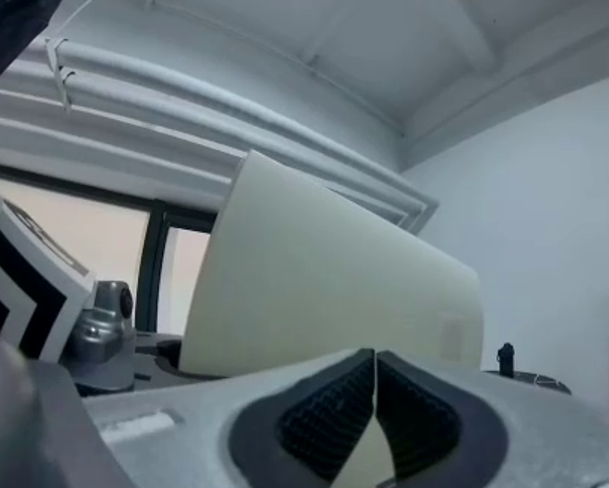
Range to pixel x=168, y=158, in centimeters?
120.6 centimeters.
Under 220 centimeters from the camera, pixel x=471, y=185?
Yes.
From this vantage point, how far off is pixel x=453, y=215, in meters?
1.610 meters.
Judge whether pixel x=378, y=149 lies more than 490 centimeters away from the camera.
No.
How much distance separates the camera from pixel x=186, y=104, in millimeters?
1013 millimeters.
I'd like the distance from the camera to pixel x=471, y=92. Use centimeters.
153.4 centimeters.
